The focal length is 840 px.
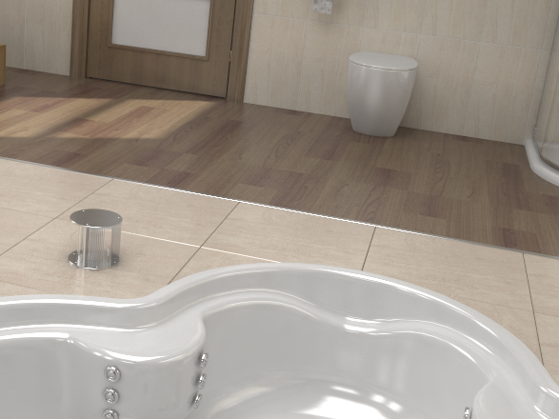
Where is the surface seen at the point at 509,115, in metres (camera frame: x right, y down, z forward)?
(1.20, -0.49, 4.48)

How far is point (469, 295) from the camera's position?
8.32 feet

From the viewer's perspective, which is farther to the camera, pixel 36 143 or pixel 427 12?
pixel 427 12

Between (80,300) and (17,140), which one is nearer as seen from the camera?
(80,300)

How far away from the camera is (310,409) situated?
255 cm

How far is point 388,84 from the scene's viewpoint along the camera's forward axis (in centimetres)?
407

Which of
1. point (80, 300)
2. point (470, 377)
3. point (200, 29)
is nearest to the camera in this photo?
point (80, 300)

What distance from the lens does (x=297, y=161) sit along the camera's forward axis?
3.71 metres

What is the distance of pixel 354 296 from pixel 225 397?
0.48 metres

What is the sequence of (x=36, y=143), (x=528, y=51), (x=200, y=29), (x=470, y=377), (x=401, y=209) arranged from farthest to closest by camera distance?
1. (x=200, y=29)
2. (x=528, y=51)
3. (x=36, y=143)
4. (x=401, y=209)
5. (x=470, y=377)

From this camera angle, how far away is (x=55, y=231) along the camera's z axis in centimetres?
261

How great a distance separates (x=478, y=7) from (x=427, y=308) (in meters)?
2.38

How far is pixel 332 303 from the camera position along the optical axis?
2566 millimetres

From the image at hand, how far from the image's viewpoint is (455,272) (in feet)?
8.84

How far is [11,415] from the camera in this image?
213 cm

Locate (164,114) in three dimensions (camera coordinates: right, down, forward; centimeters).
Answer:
(-59, -48, 426)

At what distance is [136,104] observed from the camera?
4417mm

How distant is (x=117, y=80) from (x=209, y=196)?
6.66ft

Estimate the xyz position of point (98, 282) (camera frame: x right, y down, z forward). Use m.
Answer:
(-0.50, 0.20, 2.31)

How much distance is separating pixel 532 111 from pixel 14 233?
2.91 m

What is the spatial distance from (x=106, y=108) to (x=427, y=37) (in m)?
1.71

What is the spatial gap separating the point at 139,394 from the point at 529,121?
3048mm

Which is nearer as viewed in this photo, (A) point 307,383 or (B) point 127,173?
(A) point 307,383
